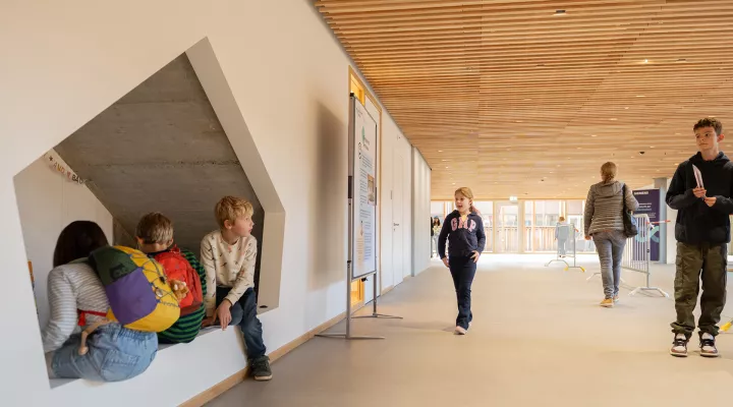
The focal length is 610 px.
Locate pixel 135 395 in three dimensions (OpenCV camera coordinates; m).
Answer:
(-0.88, 0.73, 2.35)

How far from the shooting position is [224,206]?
3.23 meters

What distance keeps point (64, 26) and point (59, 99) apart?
0.25m

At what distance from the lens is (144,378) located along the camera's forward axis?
2404 millimetres

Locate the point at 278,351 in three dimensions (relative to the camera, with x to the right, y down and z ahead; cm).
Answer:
(-56, 94, 392)

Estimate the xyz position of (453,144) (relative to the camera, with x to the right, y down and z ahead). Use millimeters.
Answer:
(1792, -1205, 12648)

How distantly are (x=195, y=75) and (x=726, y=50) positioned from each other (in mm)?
5589

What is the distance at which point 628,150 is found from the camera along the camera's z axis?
13.3 metres

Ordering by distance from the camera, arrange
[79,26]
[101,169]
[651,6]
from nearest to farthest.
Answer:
[79,26], [101,169], [651,6]

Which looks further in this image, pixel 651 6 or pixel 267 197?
pixel 651 6

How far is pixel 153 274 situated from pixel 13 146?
682mm

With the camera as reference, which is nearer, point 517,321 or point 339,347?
point 339,347

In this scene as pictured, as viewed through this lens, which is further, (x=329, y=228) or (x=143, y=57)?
(x=329, y=228)

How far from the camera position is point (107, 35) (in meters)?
2.25

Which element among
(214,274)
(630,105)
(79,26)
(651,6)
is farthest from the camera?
(630,105)

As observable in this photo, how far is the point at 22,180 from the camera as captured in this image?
3.32m

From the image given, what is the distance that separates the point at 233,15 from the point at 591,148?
1121 centimetres

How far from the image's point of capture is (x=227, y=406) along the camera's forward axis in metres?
2.83

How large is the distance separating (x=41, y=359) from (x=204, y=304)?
1.24 metres

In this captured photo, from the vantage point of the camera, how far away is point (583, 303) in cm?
727

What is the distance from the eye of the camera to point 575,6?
16.8 ft

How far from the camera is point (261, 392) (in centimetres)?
309

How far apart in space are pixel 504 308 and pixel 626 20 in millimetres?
3130
